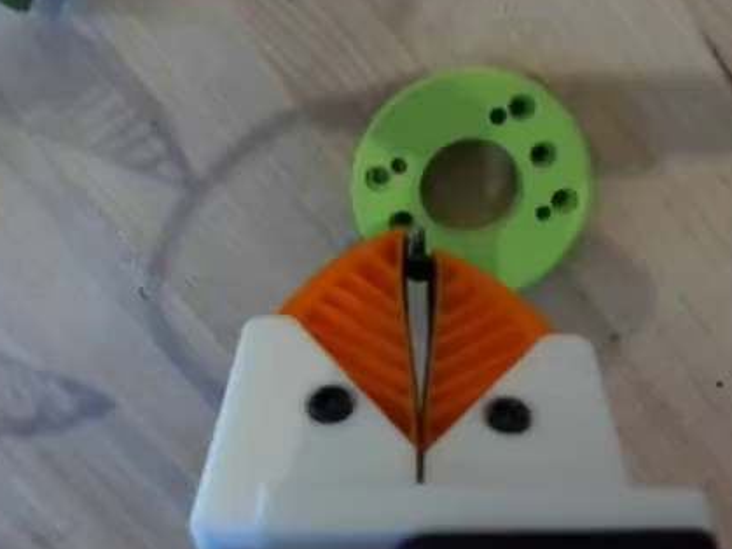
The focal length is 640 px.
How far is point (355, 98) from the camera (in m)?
0.25
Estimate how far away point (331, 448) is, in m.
0.13
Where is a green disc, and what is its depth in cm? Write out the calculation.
Pixel: (470, 105)
Edges: (368, 130), (589, 206)
Apparent span = sqrt((589 - 368)**2 + (206 - 130)**2) = 234 px
Actual span ~ 8.6 cm
Distance from the camera = focal length * actual span / apparent span = 640 * 8.6 / 234 = 23.5 cm
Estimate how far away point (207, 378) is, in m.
0.28
